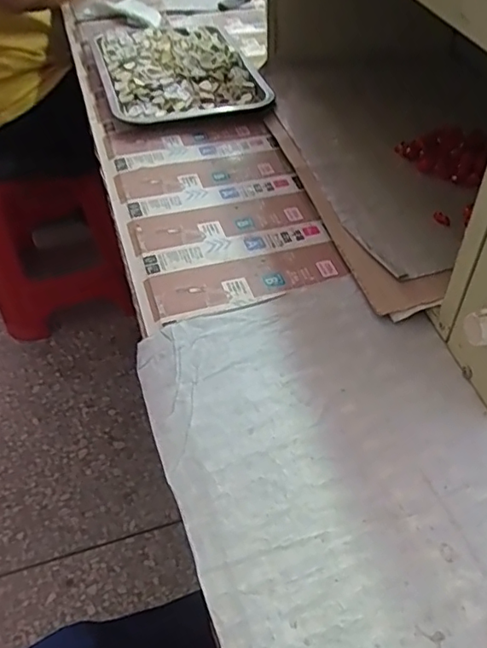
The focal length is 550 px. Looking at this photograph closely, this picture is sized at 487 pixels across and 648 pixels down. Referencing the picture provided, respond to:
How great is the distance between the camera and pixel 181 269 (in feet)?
1.781

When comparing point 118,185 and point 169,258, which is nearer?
point 169,258

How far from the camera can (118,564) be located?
1037 millimetres

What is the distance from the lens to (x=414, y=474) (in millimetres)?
379

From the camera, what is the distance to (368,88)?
71.2 cm

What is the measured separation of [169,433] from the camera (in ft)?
1.354

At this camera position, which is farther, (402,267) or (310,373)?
(402,267)

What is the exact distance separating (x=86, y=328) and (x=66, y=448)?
34.7 centimetres

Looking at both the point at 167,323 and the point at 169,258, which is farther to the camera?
the point at 169,258

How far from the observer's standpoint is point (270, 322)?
1.592 feet

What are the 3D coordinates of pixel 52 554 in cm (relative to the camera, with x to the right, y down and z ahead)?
(-37.5, 45.7, 108.0)

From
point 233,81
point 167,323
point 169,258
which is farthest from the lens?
point 233,81

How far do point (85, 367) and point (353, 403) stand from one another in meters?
1.073

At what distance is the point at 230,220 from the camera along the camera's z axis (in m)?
0.591

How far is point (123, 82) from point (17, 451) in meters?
0.857

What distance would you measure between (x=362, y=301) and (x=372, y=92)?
13.97 inches

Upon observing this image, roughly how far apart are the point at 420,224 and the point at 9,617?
0.988 metres

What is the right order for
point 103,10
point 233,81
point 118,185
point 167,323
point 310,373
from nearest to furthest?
1. point 310,373
2. point 167,323
3. point 118,185
4. point 233,81
5. point 103,10

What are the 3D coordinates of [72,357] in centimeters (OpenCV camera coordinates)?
(-42.3, 8.7, 140.8)

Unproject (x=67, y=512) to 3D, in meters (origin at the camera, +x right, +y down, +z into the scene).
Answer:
(-0.365, 0.395, 1.146)

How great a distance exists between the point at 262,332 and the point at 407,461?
0.164 metres

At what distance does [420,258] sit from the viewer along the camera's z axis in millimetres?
509

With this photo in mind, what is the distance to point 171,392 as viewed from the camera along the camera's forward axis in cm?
43.8
